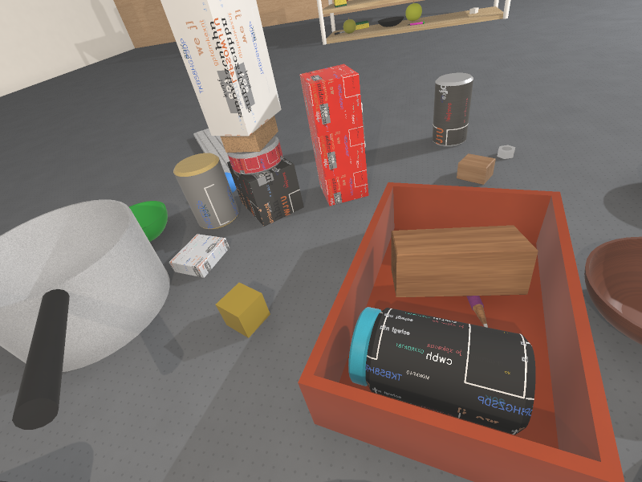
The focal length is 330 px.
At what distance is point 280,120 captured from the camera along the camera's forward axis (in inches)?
37.52

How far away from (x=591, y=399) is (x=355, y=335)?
0.163 m

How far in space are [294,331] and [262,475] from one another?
0.142 metres

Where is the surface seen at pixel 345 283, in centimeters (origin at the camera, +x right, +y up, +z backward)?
(2.4, -4.2, -32.9)

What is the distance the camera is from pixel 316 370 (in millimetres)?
266

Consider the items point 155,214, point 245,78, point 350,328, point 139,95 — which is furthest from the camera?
point 139,95

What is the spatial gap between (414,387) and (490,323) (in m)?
0.142

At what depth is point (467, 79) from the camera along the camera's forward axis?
1.961 ft

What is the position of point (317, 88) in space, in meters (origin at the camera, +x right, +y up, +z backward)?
(-0.005, 0.208, -0.457)

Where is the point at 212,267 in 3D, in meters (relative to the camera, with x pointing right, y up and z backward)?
(-0.161, -0.040, -0.496)

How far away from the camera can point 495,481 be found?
0.239 metres

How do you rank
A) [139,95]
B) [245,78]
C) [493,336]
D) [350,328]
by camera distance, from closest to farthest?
[493,336], [350,328], [245,78], [139,95]

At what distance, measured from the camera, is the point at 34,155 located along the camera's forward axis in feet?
3.530

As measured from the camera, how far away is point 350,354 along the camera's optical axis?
0.928 ft

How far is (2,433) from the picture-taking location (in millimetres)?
347

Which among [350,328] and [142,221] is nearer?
[350,328]

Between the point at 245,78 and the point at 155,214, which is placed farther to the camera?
the point at 155,214

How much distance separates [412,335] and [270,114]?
390mm

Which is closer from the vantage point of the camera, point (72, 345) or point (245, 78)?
point (72, 345)

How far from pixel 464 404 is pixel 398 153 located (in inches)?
21.05

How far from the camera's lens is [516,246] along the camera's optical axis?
0.330 m

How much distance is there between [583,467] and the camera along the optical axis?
0.627ft

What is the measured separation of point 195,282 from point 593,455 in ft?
1.470
